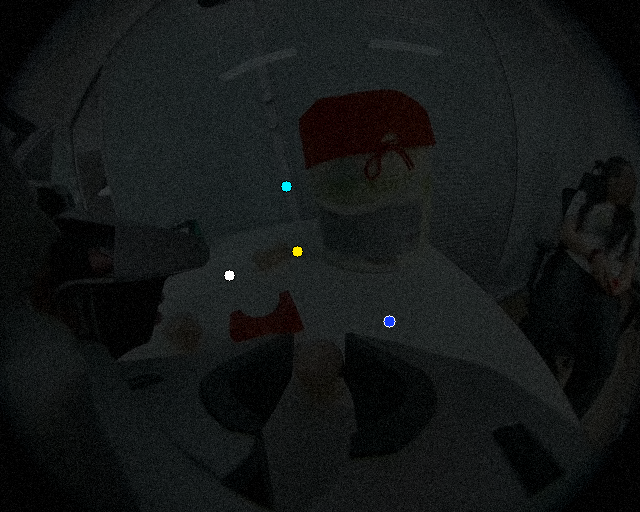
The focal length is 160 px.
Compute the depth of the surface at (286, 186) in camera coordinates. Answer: 48.6 cm from the camera.
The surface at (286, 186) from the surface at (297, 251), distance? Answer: I get 29.6 cm.
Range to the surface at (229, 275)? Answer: 26.1 cm or so.
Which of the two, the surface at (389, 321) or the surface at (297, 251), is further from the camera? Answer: I think the surface at (297, 251).
